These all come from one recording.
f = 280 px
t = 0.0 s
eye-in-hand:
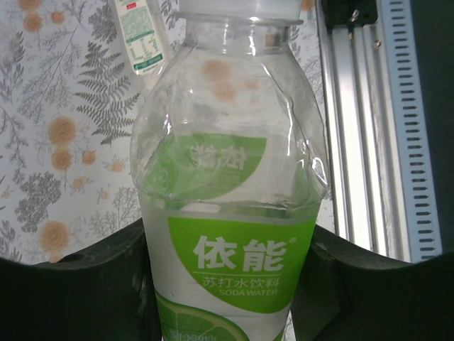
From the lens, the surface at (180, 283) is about 8.5 centimetres away.
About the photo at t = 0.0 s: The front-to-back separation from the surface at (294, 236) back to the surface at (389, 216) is 28.3 centimetres.
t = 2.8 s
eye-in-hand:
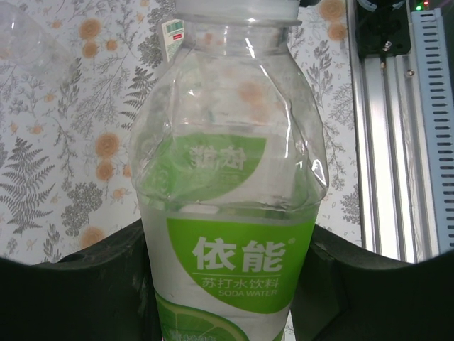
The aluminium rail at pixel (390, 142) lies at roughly 38.2 centimetres from the camera.
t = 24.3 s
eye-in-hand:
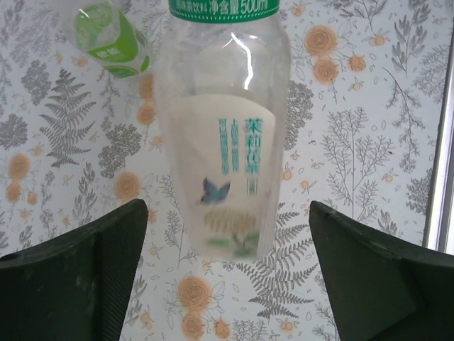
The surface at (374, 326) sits 8.1 centimetres from the camera.
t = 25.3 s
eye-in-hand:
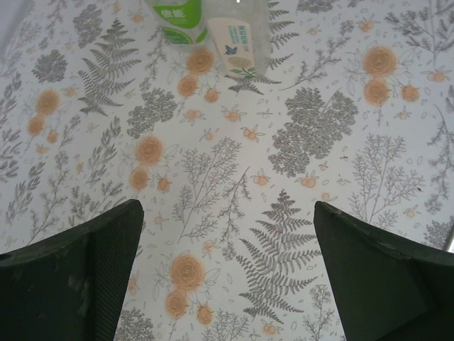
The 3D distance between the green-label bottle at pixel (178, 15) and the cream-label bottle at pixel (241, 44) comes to 8.8 centimetres.
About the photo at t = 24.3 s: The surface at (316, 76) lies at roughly 35.4 centimetres from the camera.
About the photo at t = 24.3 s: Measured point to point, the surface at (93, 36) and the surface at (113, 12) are 3.4 centimetres apart.
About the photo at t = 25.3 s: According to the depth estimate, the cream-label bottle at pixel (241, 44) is 29.5 centimetres from the camera.
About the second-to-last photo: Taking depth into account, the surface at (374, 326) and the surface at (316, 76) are 32.8 centimetres apart.
